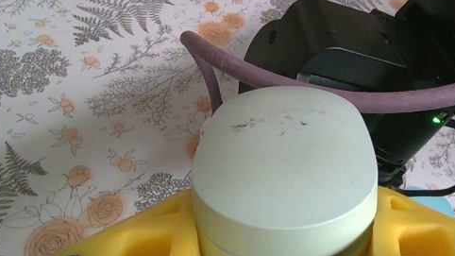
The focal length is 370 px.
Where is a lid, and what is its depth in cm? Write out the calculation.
Position in the image: (284, 174)
Endpoints: (192, 175), (377, 175)
Apparent span = 377 - 192 = 185 px
Actual span ≈ 3.7 cm
Depth = focal length × actual span / apparent span = 370 × 3.7 / 185 = 7.4 cm
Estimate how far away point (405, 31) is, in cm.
20.4
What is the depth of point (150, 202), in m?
0.321
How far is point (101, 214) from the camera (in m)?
0.304
